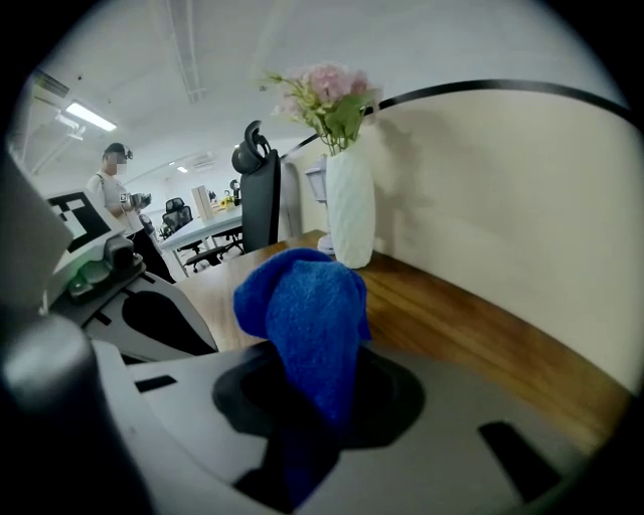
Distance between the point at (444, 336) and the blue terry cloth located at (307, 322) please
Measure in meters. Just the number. 0.152
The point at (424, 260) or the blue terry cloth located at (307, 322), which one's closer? blue terry cloth located at (307, 322)
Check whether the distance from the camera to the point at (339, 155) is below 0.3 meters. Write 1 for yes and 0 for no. 1
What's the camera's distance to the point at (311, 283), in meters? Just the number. 0.081
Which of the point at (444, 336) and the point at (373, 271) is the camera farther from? point at (373, 271)
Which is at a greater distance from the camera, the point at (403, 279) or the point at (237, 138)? point at (237, 138)
